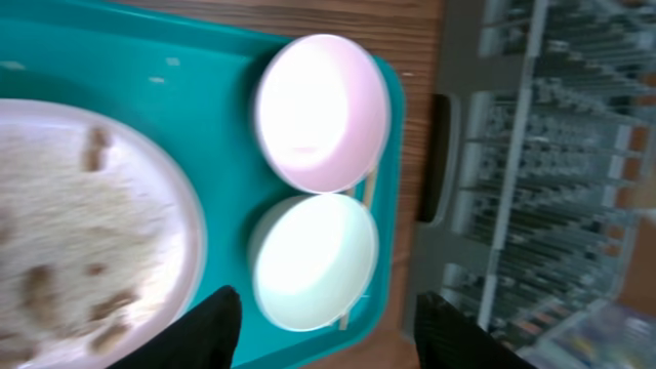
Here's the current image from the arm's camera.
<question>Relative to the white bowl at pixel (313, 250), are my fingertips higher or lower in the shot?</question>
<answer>Lower.</answer>
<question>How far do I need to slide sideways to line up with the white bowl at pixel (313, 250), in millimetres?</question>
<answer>Left 15 mm.</answer>
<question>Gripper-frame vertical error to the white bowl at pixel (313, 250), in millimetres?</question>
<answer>Down 127 mm.</answer>
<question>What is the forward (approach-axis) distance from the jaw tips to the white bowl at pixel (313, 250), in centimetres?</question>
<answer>19.3 cm.</answer>
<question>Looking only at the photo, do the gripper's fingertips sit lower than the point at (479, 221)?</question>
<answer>Yes.</answer>
